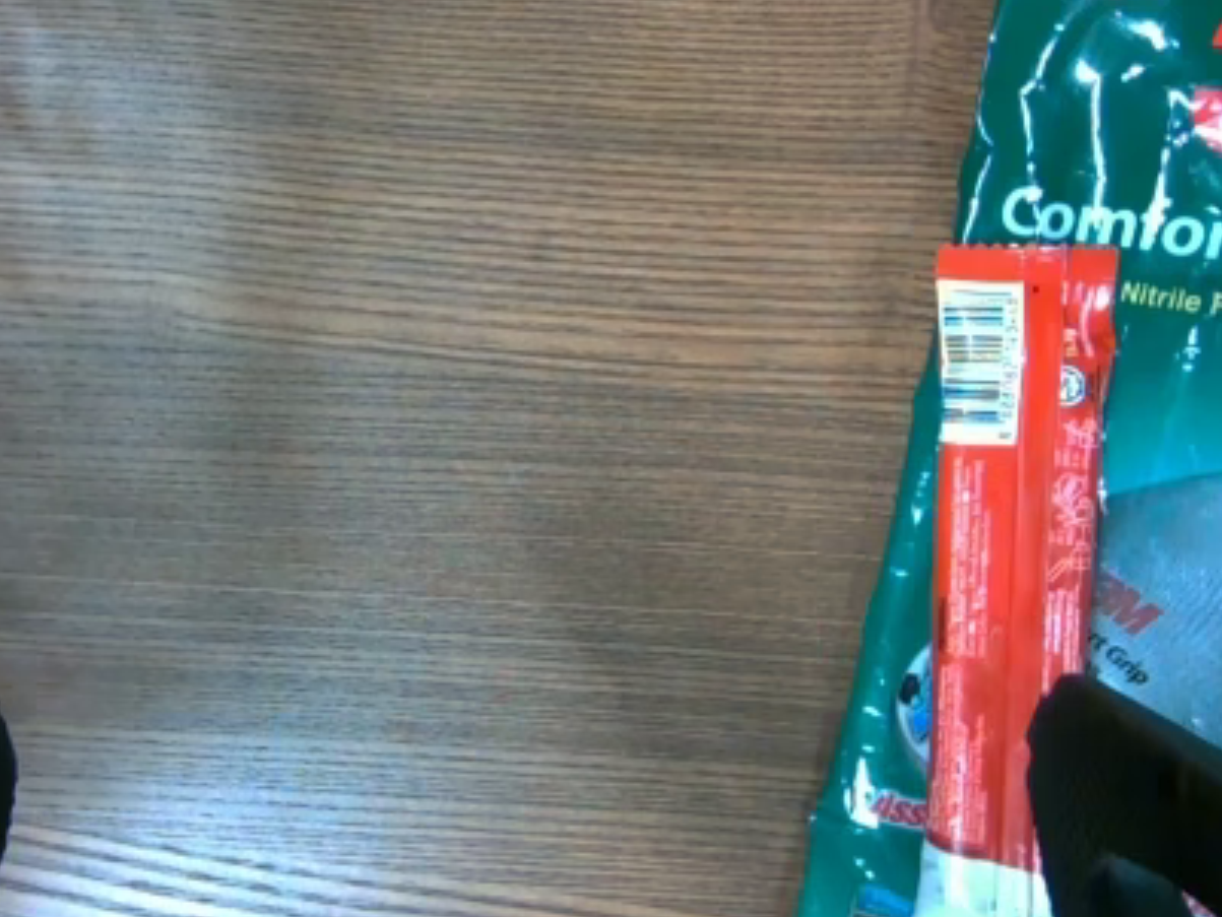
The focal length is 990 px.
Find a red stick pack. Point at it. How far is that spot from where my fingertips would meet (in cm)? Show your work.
Where the fingertips would meet: at (517, 737), depth ~ 9.5 cm
Red stick pack: at (1022, 293), depth ~ 19.1 cm
Forward = object depth - fingertip depth = 19.1 - 9.5 = 9.6 cm
Right of the fingertips ~ 9.7 cm
Down from the fingertips ~ -5.2 cm
Straight-line distance = sqrt(forward**2 + right**2 + down**2) = sqrt(9.6**2 + 9.7**2 + (-5.2)**2) = 14.6 cm
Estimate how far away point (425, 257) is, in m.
0.220
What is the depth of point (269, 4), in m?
0.220
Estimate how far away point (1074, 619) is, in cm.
19.1
